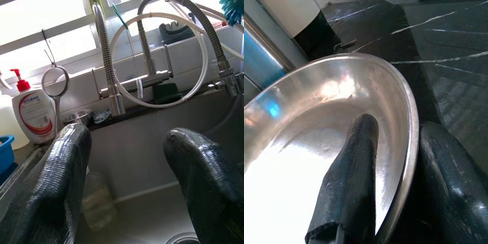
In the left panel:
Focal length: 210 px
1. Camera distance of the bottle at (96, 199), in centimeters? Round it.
Approx. 49 cm.
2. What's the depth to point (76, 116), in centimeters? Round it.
Approx. 54 cm.
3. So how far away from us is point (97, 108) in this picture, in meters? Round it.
Approx. 0.54 m.
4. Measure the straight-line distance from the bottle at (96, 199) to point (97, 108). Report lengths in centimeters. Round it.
Approx. 23 cm.
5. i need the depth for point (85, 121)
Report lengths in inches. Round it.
Approx. 20 in.
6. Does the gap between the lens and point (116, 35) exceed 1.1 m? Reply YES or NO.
NO.
